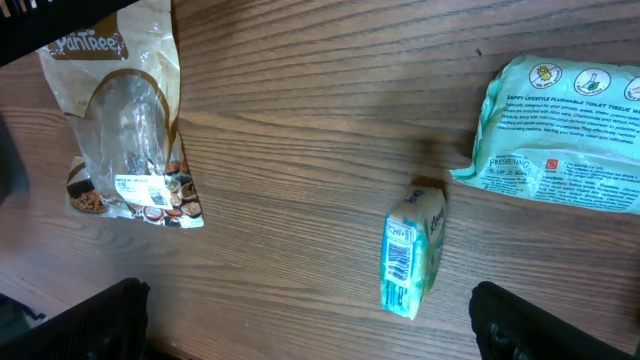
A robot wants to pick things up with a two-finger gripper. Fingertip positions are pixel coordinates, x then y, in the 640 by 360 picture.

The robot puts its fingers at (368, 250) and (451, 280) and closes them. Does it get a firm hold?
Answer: Yes

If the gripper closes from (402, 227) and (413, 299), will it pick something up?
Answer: No

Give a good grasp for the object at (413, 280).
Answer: [[374, 234], [454, 254]]

